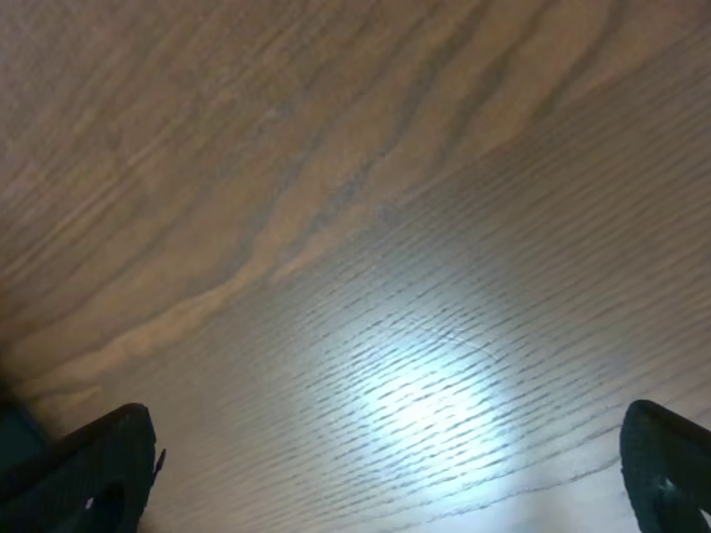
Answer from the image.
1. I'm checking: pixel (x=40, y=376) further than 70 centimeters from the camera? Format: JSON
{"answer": false}
